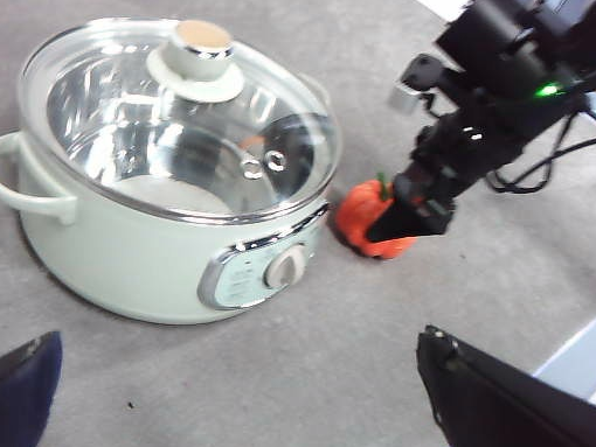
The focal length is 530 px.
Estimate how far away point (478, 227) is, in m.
0.627
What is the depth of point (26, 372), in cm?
11.0
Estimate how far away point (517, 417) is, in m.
0.095
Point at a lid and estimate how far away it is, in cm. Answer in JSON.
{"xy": [118, 86], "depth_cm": 44.9}
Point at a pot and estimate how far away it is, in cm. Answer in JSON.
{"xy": [175, 156], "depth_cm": 51.1}
